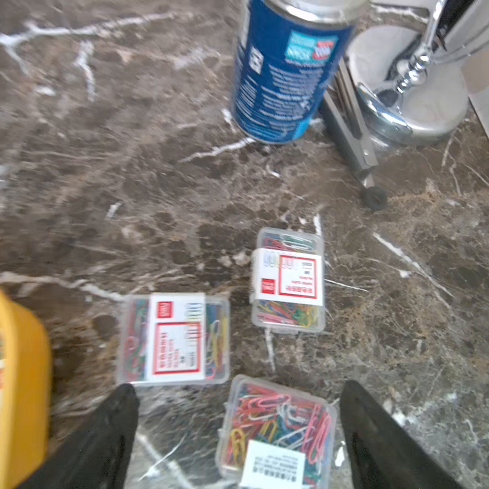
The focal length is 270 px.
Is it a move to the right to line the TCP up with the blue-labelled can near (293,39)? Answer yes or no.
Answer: yes
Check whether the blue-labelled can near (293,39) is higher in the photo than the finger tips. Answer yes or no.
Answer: Yes.
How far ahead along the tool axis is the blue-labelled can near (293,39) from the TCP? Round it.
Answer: 6 in from the fingertips.
